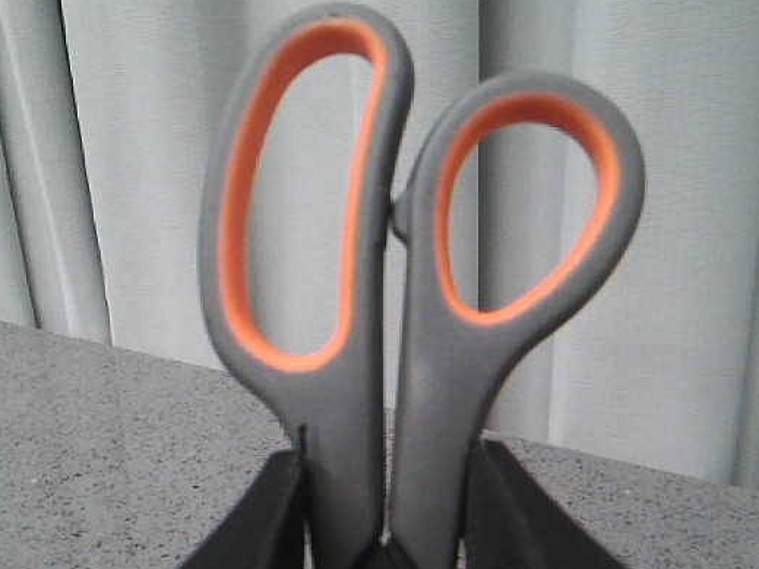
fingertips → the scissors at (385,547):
1.1 centimeters
